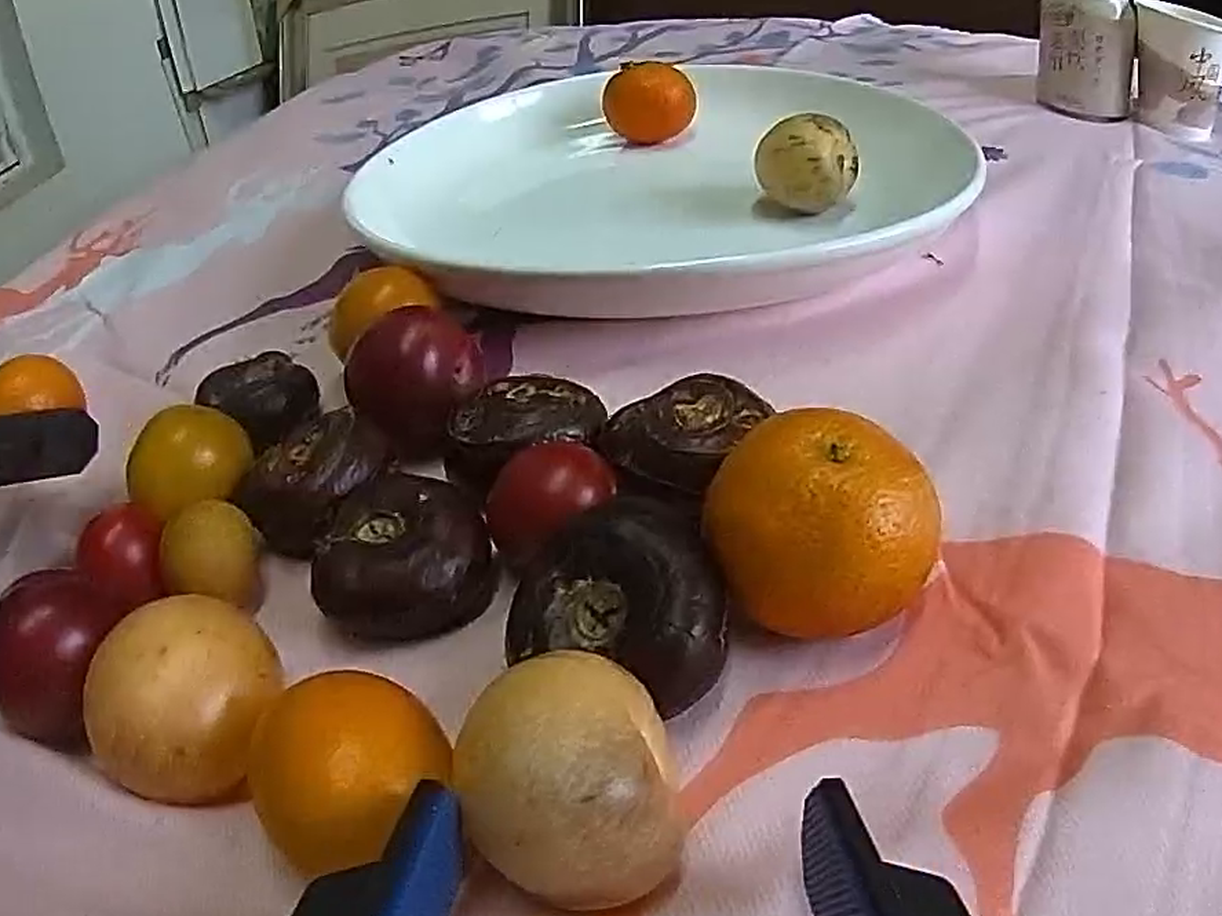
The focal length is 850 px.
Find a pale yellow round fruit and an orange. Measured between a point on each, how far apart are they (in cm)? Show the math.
Pale yellow round fruit: at (571, 778), depth ≈ 11.8 cm
Orange: at (347, 769), depth ≈ 12.5 cm
Gap in the image plane ≈ 3.6 cm
Depth gap = 12.5 − 11.8 = 0.7 cm
Distance = √(gap in the image plane² + depth gap²) = √(3.6² + 0.7²) = 3.7 cm
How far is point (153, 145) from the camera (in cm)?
121.6
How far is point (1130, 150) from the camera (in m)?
0.371
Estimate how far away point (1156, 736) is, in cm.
13.9
